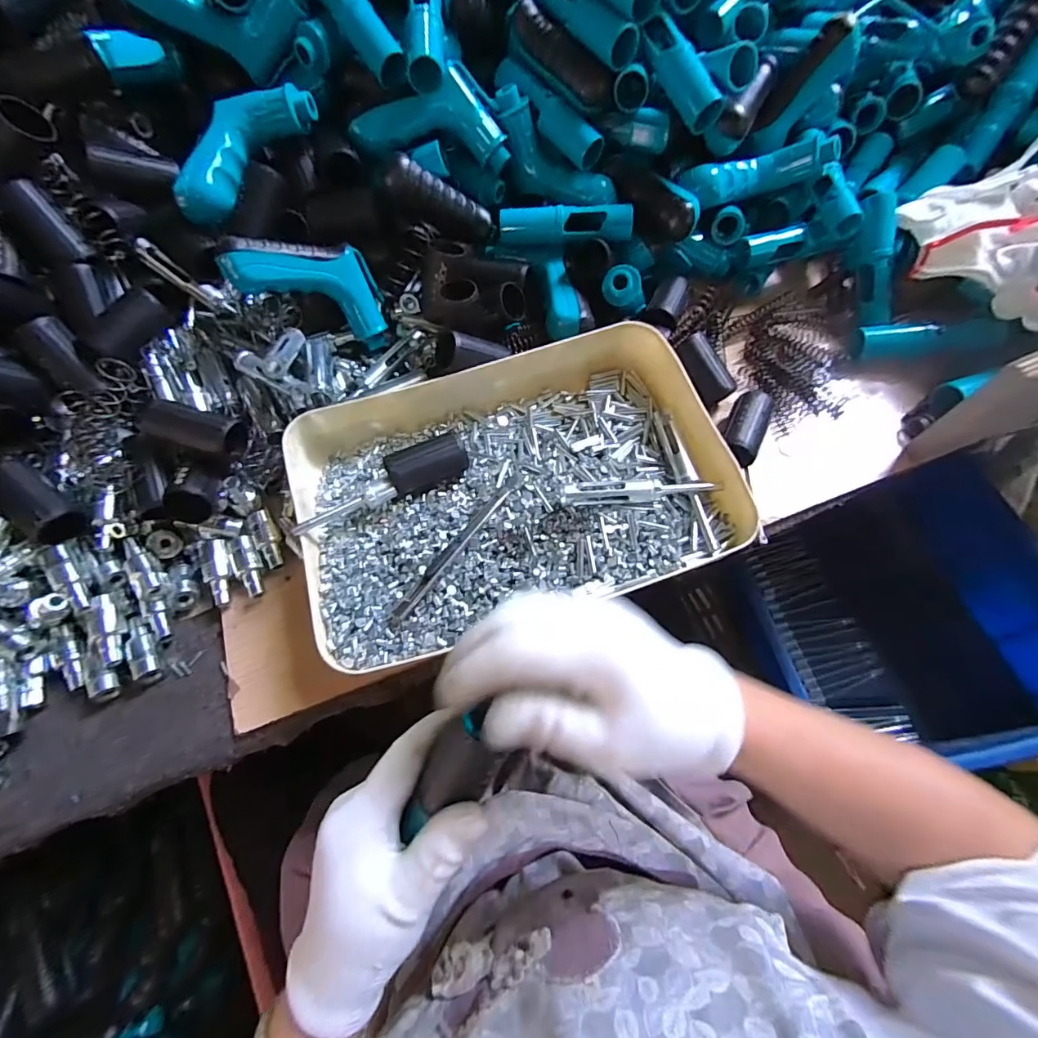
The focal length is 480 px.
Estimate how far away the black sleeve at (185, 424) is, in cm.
35.4
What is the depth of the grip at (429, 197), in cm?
43.6
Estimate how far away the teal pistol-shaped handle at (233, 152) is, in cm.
40.5
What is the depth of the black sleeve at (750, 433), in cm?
41.8
